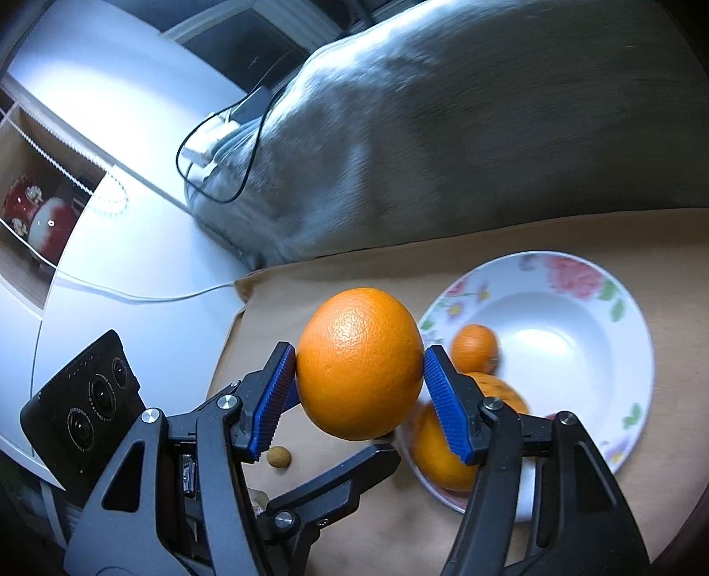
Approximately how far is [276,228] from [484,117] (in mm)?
260

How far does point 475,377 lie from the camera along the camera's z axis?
0.140 metres

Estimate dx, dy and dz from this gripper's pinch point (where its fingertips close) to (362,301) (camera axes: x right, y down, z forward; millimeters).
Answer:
(2, -27, -9)

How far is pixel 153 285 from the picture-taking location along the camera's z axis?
387mm

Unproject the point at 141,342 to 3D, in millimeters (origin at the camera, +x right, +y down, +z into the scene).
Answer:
(-379, 111, 363)

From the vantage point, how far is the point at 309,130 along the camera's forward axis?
18.3 cm

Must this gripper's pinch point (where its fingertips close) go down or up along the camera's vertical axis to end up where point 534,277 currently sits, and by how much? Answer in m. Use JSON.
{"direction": "up", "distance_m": 0.038}

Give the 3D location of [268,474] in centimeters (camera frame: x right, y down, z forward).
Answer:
(-11.0, 24.4, 26.7)

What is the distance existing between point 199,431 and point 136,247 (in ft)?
1.533

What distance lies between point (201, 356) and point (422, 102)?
0.521 metres

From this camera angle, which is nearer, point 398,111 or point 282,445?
point 398,111

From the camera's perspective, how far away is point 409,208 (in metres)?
0.207

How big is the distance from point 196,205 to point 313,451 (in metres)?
0.409

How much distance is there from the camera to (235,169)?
0.819 feet

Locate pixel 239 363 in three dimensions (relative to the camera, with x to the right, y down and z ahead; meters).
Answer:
(-0.203, 0.146, 0.431)

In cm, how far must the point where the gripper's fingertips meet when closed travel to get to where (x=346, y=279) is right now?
20.9

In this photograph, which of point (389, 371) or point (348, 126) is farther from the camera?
point (348, 126)

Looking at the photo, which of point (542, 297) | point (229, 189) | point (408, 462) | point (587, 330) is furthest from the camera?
point (229, 189)

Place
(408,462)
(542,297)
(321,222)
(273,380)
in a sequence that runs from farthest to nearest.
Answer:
(321,222) > (408,462) > (542,297) > (273,380)

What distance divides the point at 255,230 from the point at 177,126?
298mm

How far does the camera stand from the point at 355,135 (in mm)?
166

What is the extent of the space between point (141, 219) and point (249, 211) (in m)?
0.253

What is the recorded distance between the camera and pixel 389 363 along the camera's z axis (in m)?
0.106

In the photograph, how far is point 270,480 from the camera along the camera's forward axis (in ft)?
0.848

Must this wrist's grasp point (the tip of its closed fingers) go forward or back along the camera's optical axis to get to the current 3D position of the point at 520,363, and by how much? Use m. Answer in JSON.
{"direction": "forward", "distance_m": 0.031}

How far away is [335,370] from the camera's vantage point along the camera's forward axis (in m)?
0.105

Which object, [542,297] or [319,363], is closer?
[319,363]
